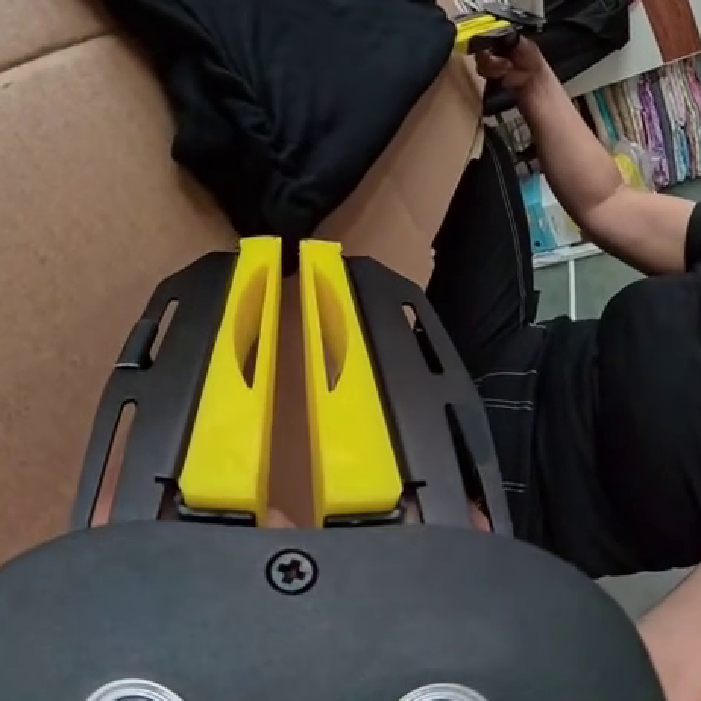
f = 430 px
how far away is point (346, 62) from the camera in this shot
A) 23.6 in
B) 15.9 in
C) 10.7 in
B
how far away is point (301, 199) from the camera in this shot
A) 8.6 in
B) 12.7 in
B
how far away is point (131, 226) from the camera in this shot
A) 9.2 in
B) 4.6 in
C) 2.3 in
A
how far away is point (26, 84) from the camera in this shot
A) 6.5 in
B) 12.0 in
A
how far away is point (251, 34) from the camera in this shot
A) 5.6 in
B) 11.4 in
B
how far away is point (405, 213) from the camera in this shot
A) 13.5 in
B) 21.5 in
B
